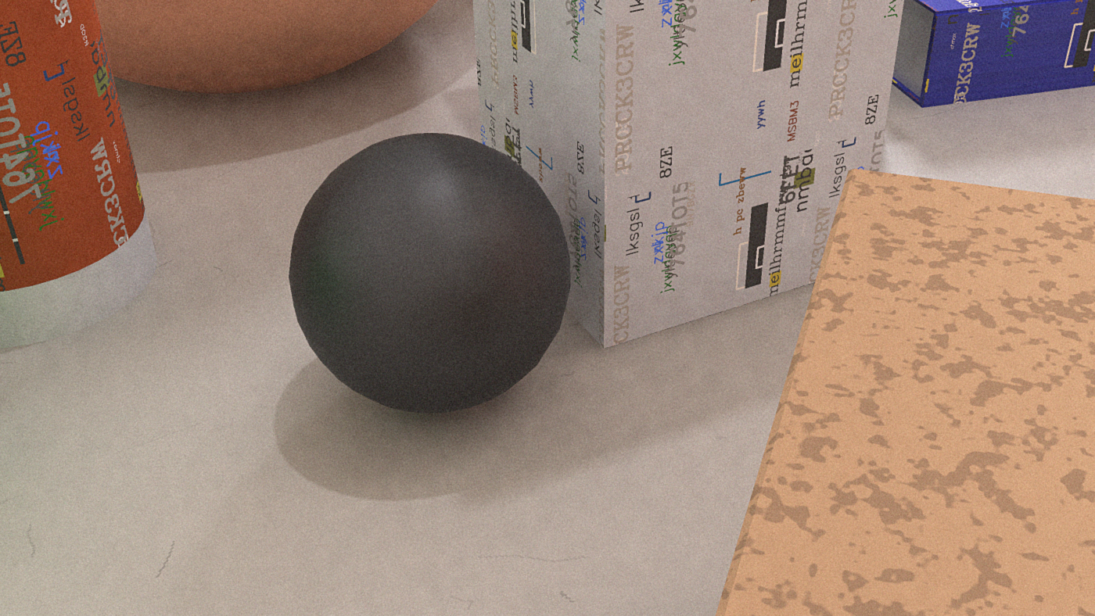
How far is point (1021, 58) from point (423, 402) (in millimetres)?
242

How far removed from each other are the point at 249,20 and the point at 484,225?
15.6cm

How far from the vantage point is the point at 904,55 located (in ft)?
1.239

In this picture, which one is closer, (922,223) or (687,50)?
(922,223)

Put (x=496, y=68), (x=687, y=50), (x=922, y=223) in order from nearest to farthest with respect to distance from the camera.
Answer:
(x=922, y=223) < (x=687, y=50) < (x=496, y=68)

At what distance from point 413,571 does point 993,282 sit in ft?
0.386

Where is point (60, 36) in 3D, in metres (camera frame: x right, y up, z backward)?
(-0.103, 0.057, -0.248)

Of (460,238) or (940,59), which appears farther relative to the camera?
(940,59)

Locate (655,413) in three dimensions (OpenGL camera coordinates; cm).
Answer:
(2.3, -2.2, -24.5)

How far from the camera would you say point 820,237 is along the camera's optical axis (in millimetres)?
277

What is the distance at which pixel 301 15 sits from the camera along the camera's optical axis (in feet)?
1.117

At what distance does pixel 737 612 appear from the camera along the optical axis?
94 mm

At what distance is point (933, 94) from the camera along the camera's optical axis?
0.366 meters

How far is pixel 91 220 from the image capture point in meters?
0.268

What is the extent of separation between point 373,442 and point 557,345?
0.164ft

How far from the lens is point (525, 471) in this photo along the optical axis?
0.231 m

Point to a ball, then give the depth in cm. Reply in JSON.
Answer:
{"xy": [429, 273], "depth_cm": 21.1}

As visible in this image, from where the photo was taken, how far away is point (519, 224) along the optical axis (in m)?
0.220
